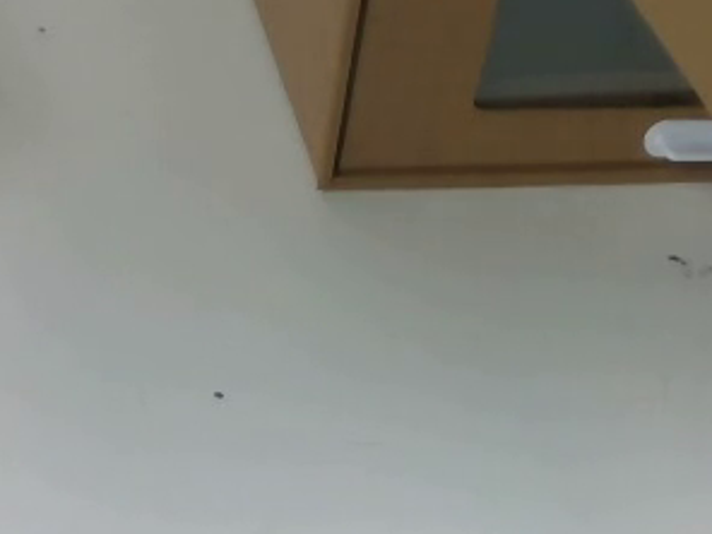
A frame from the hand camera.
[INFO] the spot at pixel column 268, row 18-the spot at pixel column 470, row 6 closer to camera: the spot at pixel column 470, row 6
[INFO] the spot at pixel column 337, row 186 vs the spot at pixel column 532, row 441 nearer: the spot at pixel column 532, row 441
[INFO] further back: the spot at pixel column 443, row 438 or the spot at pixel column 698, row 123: the spot at pixel column 698, row 123
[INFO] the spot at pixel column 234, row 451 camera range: 42.4 cm
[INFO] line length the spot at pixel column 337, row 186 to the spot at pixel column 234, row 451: 13.9 cm
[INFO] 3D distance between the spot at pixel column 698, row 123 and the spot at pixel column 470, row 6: 10.0 cm
